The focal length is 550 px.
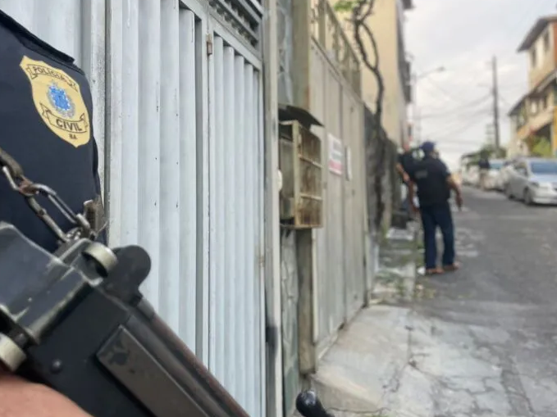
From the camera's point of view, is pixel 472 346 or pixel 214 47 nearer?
pixel 214 47

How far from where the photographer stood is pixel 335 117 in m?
4.99

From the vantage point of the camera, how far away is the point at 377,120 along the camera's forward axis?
929cm

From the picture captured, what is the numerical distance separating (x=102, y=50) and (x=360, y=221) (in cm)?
478

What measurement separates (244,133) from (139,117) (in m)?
1.00

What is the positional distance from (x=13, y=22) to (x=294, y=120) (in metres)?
2.49

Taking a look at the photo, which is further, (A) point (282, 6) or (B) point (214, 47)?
(A) point (282, 6)

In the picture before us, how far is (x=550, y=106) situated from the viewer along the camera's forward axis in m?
27.0

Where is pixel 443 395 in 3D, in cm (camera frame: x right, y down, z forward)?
(117, 133, 398)

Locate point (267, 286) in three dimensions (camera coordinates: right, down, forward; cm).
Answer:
(-6, 41, 295)

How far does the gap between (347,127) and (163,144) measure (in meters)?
3.82

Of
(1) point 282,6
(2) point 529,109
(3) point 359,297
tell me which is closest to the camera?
(1) point 282,6

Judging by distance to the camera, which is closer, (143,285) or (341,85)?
(143,285)

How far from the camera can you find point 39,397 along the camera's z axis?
716mm

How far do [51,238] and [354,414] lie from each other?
9.64ft

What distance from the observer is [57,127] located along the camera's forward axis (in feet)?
3.18

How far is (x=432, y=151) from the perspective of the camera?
25.9 feet

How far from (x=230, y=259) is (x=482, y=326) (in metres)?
3.82

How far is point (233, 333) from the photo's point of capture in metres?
2.54

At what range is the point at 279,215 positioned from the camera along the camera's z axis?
3.15m

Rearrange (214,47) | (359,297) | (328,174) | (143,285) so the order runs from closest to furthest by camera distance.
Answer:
(143,285) < (214,47) < (328,174) < (359,297)

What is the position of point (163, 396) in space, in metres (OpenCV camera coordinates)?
(-0.18, 0.30, 0.88)

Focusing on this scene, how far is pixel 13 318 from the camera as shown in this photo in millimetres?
728
